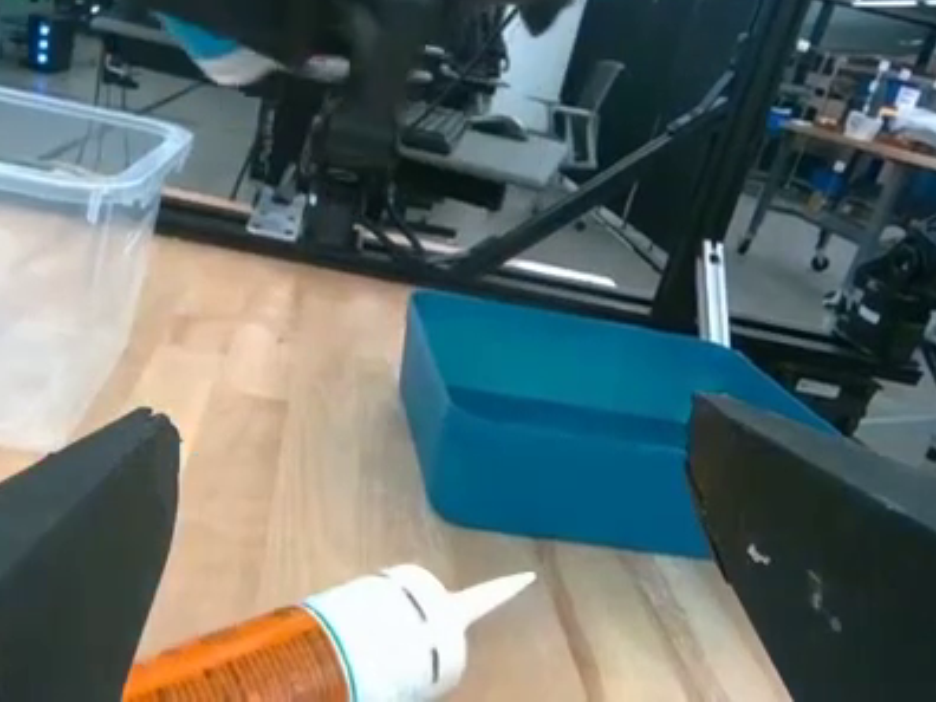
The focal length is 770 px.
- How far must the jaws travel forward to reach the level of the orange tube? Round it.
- 9 cm
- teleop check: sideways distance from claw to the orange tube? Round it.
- Left by 4 cm
